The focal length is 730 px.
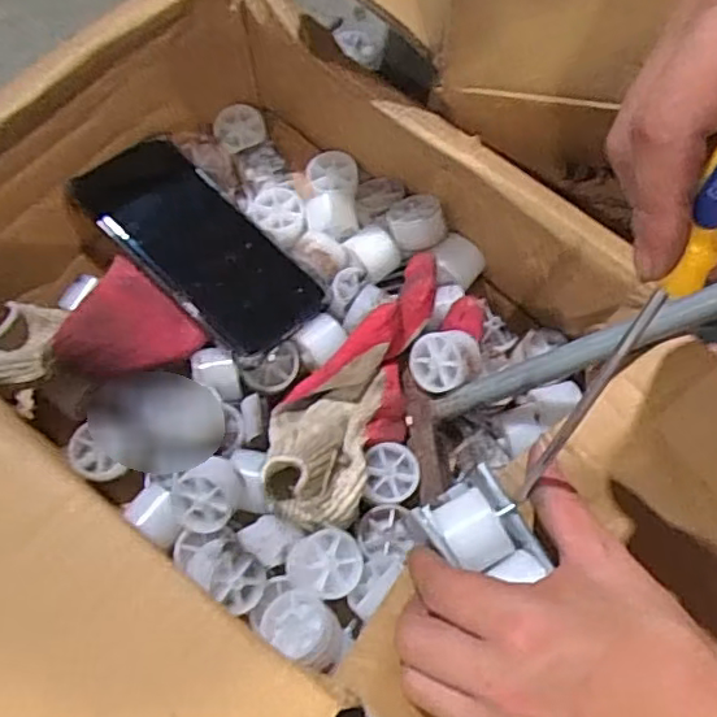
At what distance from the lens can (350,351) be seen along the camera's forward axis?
0.429 meters

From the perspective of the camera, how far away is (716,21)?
0.610 ft

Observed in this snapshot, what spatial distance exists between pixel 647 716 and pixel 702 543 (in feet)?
0.403

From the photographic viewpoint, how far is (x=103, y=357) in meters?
0.415

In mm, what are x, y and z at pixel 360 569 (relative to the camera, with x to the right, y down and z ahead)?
(1, 111, 384)

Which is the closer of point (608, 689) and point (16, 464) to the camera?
point (608, 689)

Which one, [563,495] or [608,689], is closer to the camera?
[608,689]

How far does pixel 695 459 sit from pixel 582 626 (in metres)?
0.129

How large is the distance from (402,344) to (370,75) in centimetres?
15.9

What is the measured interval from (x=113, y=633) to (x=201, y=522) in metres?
0.106

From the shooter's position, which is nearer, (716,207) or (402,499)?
(716,207)

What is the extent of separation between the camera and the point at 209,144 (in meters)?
0.498

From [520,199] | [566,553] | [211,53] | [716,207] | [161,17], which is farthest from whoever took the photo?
[211,53]

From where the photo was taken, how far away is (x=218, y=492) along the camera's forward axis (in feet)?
1.282

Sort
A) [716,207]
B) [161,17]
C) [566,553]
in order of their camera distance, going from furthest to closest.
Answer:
[161,17] → [566,553] → [716,207]

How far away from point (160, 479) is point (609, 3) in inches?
13.62

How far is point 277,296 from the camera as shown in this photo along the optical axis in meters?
0.449

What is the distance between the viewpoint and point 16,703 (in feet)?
0.956

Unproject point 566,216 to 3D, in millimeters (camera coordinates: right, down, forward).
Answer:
(109, -74, 381)

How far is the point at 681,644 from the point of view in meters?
0.267

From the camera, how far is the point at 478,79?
0.385 m

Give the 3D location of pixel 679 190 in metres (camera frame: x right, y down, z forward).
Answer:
(0.088, -0.046, 0.200)

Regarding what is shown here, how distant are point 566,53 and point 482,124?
6.3 cm
